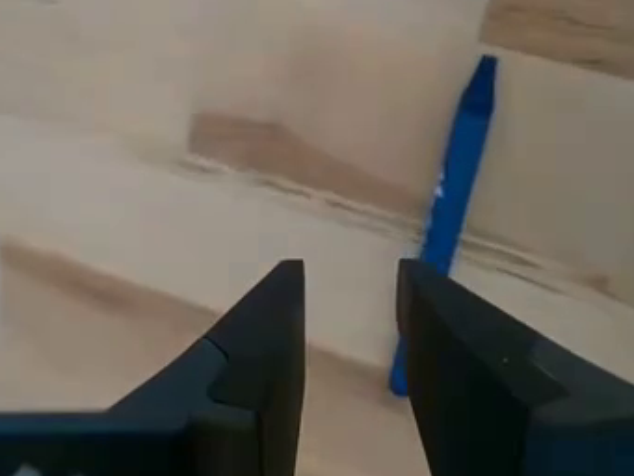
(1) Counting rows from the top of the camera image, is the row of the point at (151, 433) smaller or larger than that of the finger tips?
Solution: Larger.
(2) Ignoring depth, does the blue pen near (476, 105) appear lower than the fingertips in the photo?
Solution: No.
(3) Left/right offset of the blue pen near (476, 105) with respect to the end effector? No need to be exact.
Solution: Right: 3 cm.
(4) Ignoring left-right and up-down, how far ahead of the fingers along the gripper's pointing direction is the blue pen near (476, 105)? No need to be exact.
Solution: Approximately 4 cm.
